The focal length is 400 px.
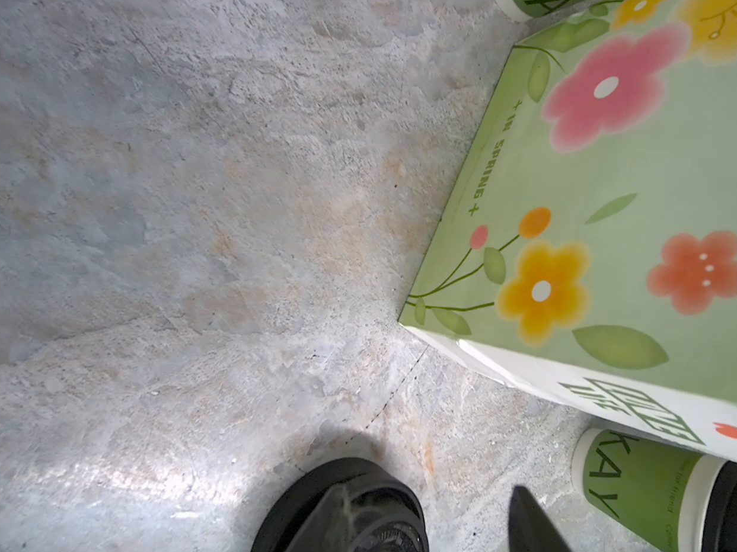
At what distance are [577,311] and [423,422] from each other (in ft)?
0.471

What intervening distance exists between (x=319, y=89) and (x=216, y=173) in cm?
6.6

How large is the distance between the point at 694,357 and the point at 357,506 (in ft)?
0.521

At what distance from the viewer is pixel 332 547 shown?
0.249ft

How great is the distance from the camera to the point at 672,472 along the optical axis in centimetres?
27.6

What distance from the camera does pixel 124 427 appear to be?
180 millimetres

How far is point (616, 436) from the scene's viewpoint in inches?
12.88

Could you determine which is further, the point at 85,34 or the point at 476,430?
the point at 476,430

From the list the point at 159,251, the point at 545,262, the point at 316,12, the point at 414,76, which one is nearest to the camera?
the point at 545,262

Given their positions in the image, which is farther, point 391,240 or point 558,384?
point 391,240

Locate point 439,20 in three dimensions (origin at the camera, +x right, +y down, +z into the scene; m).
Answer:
(0.045, -0.148, 0.243)

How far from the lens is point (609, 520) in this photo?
1.244 feet

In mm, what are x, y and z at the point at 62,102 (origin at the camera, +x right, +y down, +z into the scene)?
(-109, -60, 165)

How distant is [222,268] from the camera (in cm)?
19.3

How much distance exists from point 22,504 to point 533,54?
32.1 cm

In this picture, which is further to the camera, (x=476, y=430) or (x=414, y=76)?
(x=476, y=430)

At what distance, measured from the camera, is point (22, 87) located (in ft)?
0.523

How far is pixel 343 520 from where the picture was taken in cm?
8.5

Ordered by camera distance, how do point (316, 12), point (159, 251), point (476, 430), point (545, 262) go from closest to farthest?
point (545, 262)
point (159, 251)
point (316, 12)
point (476, 430)

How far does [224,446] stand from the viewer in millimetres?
198

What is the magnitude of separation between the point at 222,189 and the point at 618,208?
0.553ft

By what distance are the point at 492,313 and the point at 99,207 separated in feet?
0.535

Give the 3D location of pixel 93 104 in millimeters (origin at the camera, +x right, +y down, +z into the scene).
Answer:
(-102, -61, 169)
